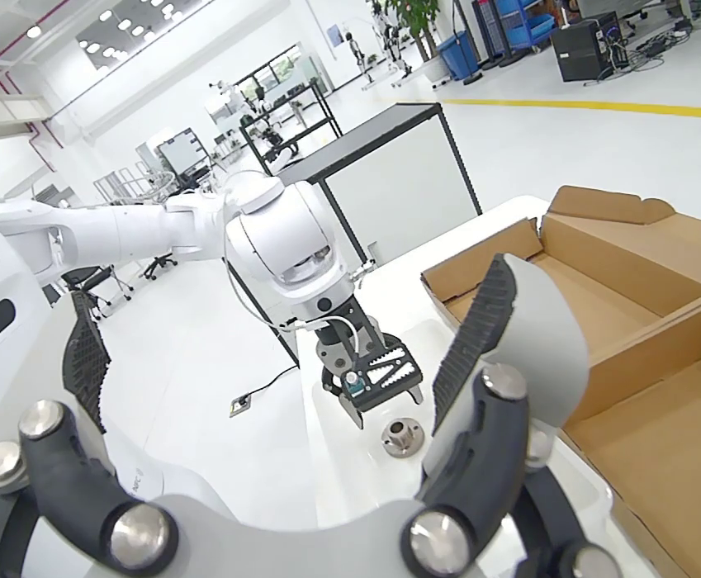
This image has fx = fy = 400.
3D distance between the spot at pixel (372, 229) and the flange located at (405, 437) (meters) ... 0.7
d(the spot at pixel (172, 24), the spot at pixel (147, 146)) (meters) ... 1.9
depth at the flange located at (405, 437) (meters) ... 0.5
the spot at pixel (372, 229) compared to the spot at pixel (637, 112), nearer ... spot at pixel (372, 229)
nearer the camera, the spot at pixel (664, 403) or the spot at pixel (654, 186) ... spot at pixel (664, 403)
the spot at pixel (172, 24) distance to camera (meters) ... 5.4
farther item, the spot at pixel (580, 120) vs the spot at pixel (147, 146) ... spot at pixel (147, 146)
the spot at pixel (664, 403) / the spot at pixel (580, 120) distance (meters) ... 2.9
